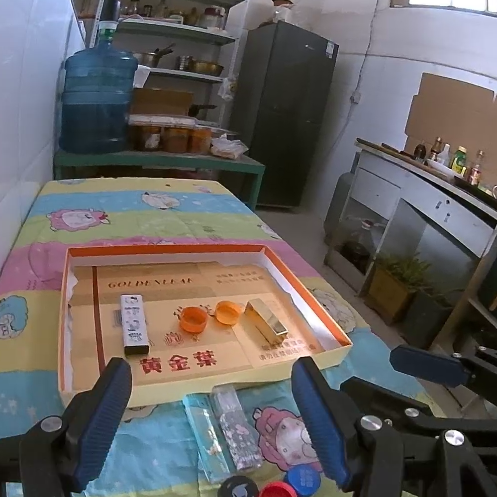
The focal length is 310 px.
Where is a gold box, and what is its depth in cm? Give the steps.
Position in the image: (267, 323)
Edges: (248, 301), (282, 341)
Apparent size = √((282 − 248)² + (341 − 301)²) = 52 px
Real size ≈ 6.3 cm
Depth = focal length × real size ÷ apparent size = 310 × 6.3 ÷ 52 = 37.6 cm
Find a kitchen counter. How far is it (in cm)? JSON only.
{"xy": [441, 194], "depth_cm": 95.5}
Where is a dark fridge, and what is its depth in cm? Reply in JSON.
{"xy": [287, 114], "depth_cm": 192.8}
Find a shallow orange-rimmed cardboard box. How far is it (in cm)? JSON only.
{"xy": [322, 313], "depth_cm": 36.2}
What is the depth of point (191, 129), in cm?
107.6
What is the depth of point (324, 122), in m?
2.18
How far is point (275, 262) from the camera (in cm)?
45.4
